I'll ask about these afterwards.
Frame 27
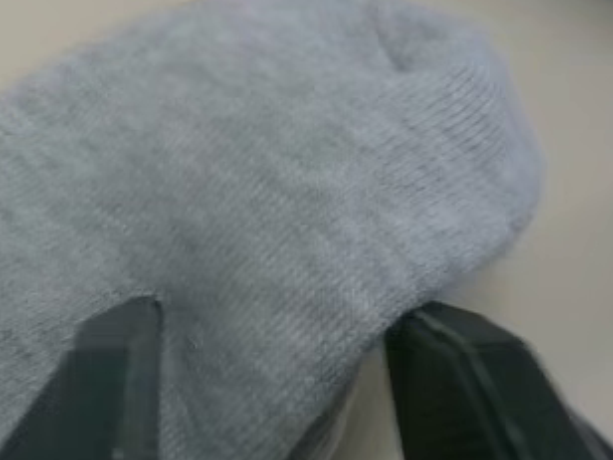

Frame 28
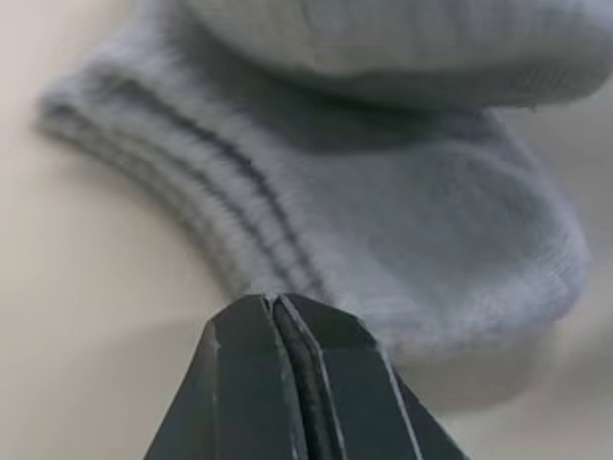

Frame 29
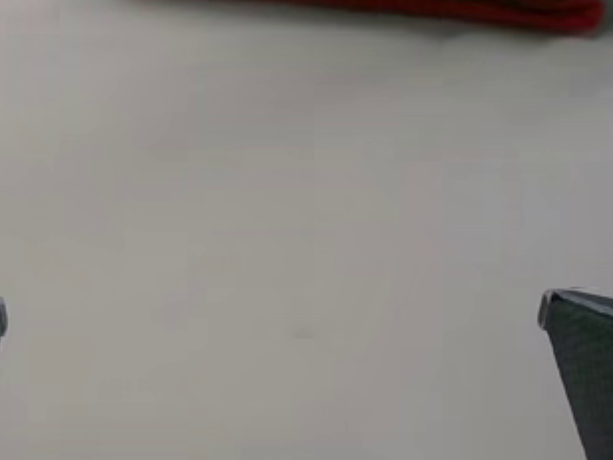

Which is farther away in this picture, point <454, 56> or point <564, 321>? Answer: Point <454, 56>
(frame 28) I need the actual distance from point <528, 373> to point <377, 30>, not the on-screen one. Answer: 61 millimetres
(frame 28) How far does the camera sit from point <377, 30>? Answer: 127 millimetres
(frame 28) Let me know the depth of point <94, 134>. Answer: 124 millimetres
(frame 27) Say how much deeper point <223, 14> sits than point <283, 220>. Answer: 28 millimetres
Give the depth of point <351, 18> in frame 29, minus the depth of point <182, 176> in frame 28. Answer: 256 millimetres
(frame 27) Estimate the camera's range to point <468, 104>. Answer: 114 millimetres
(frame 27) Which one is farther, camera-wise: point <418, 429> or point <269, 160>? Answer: Point <269, 160>
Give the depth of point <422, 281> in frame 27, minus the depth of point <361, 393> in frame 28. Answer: 23 millimetres
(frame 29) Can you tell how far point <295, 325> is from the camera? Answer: 205 millimetres
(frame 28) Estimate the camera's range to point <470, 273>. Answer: 124 millimetres
